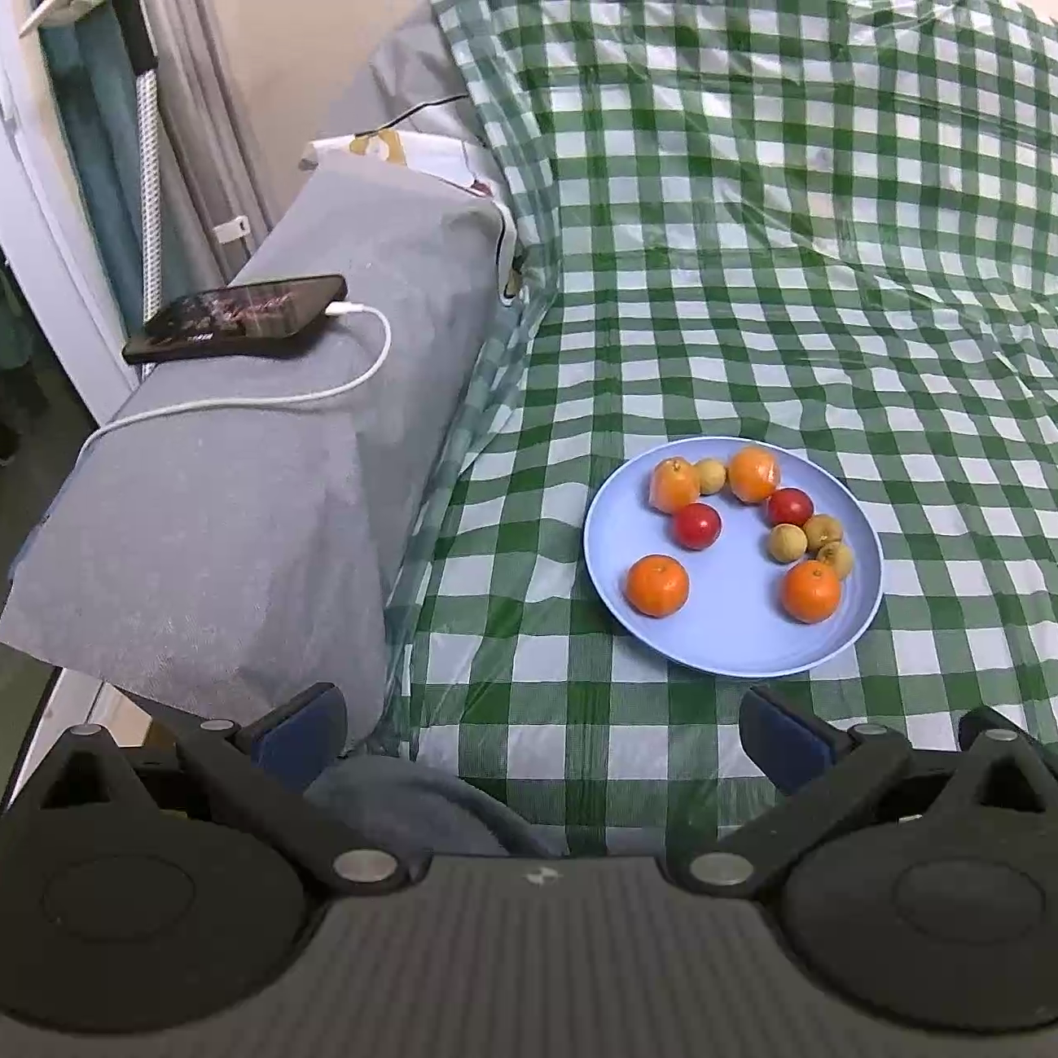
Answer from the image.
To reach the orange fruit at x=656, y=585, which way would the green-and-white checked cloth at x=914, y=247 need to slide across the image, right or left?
left

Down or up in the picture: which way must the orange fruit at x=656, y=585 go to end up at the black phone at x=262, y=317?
up

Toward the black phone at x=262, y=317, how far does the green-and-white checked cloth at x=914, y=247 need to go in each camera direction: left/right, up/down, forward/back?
62.0 cm to the left / 22.6 cm down / 26.1 cm back

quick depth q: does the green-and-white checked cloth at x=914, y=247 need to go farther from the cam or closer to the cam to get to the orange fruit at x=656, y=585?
closer

